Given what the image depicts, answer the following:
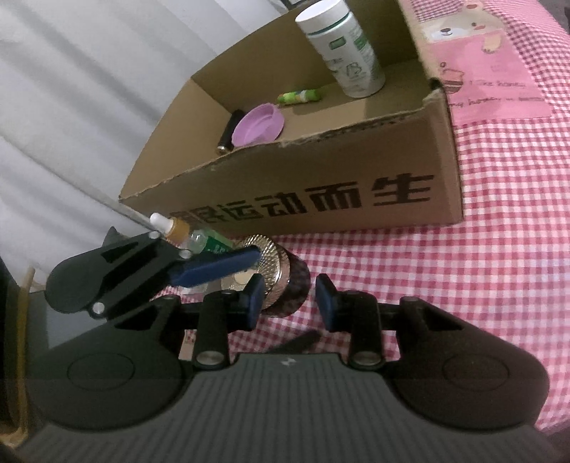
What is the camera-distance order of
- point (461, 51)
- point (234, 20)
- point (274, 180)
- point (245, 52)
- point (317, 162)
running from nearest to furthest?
point (317, 162), point (274, 180), point (461, 51), point (245, 52), point (234, 20)

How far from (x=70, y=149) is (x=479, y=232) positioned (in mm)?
1225

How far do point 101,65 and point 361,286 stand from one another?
1304mm

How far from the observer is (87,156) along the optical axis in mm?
841

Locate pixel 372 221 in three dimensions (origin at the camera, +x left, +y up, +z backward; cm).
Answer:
(-6.5, 0.1, -20.0)

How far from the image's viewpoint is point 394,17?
0.676 feet

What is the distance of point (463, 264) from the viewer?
0.530 feet

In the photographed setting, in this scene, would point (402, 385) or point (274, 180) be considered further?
point (274, 180)

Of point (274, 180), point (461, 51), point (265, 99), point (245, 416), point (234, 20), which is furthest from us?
point (234, 20)

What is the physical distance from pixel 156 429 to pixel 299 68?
0.367m

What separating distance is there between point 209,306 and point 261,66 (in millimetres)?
333

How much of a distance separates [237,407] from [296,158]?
0.397 feet

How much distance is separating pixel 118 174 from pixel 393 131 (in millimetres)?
1163

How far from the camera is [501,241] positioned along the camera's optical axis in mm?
148

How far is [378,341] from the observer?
6.5 cm

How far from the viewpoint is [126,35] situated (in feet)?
2.797

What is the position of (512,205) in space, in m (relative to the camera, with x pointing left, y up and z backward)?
(-0.171, 0.013, -0.150)

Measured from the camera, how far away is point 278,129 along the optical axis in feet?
1.129

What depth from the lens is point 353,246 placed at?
22.4cm

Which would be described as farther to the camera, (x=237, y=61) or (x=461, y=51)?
(x=237, y=61)

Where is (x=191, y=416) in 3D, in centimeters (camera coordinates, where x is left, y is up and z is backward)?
(1.8, -3.7, -3.8)

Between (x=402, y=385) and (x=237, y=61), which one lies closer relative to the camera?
(x=402, y=385)

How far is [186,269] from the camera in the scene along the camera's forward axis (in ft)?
0.500
